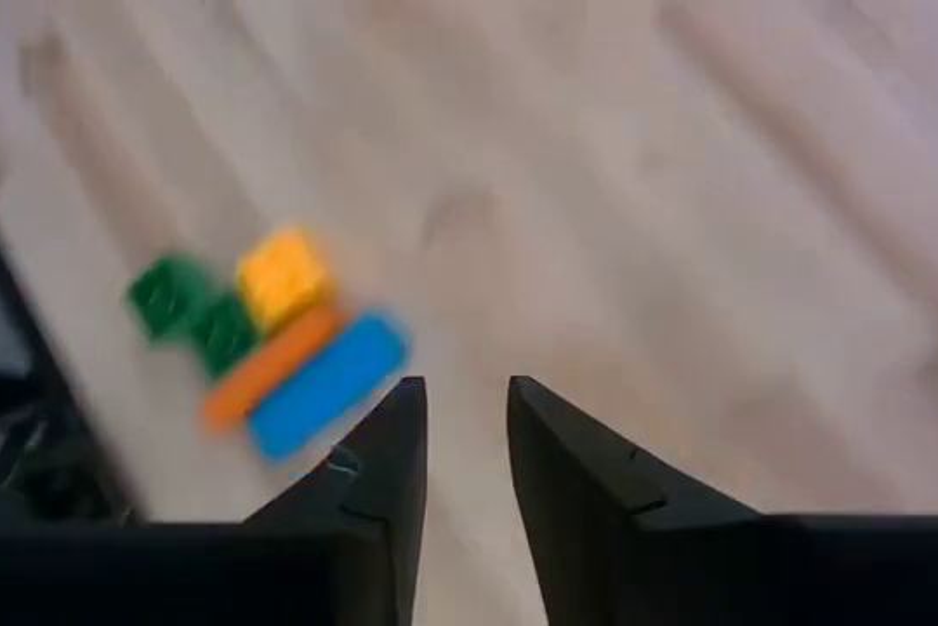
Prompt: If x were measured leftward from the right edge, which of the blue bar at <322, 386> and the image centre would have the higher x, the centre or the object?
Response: the object

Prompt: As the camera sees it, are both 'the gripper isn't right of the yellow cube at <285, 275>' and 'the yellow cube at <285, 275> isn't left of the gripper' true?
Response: no

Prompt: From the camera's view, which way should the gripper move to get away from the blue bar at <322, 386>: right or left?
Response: right

